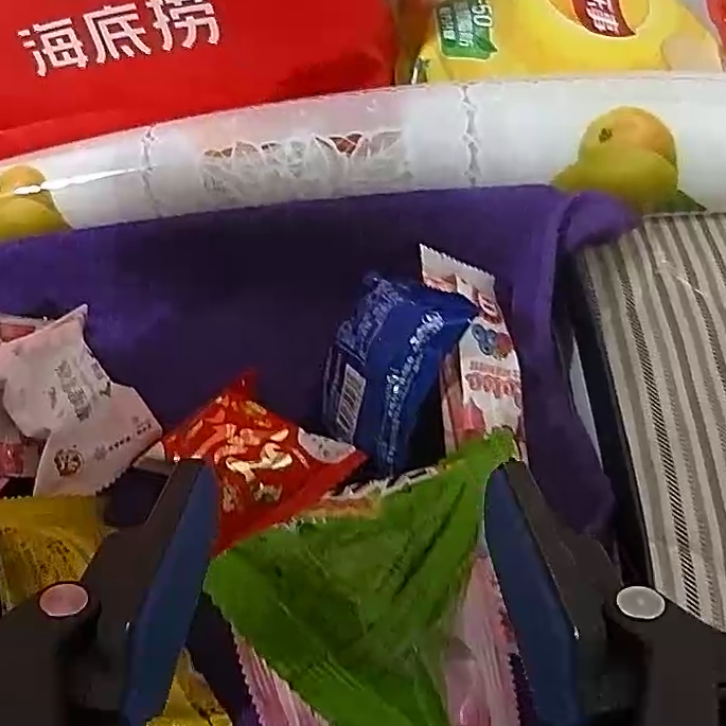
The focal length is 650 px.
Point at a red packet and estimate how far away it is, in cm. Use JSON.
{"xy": [255, 447], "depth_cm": 19.1}
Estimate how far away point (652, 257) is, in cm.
25.7
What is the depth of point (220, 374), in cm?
24.1
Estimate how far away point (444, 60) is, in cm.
27.8
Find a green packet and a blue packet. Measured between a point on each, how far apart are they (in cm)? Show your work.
Green packet: at (370, 594), depth ≈ 12.7 cm
Blue packet: at (393, 360), depth ≈ 18.6 cm
Offset across the image ≈ 4.5 cm
Depth offset = 18.6 − 12.7 = 5.9 cm
Total distance = √(offset across the image² + depth offset²) = √(4.5² + 5.9²) = 7.4 cm
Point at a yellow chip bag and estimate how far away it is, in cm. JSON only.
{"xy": [563, 22], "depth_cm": 27.9}
